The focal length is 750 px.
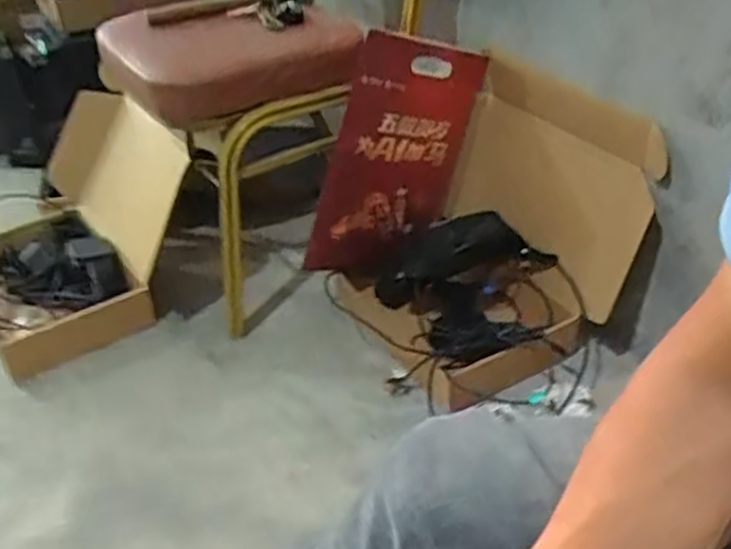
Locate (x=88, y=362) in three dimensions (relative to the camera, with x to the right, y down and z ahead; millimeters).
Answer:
(-426, 135, 1161)

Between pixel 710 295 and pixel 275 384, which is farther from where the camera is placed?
pixel 275 384

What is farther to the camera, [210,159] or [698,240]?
[210,159]

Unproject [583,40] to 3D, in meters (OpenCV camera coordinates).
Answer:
(0.340, -0.365, 1.177)

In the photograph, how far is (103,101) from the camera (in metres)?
1.18

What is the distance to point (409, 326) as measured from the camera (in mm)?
1329

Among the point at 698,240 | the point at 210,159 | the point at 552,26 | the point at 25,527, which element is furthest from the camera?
the point at 210,159

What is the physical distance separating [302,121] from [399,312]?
39.2 cm

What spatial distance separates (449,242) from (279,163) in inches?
11.34

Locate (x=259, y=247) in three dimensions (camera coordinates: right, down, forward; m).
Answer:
(-0.192, -0.049, 1.375)

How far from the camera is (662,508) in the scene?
39.9cm

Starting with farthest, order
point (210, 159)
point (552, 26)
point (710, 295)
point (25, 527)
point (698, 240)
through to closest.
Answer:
point (210, 159)
point (552, 26)
point (698, 240)
point (25, 527)
point (710, 295)

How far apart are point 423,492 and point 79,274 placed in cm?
82.0

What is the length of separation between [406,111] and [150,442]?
617 millimetres

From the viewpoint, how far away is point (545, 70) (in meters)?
1.19

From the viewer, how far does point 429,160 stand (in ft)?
4.11

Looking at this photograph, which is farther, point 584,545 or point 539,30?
point 539,30

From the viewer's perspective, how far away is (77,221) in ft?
4.07

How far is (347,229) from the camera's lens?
1.20 meters

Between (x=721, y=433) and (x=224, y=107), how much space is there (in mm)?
770

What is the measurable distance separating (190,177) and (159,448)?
414mm

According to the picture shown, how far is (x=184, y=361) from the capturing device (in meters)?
1.18

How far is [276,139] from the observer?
1.12 metres
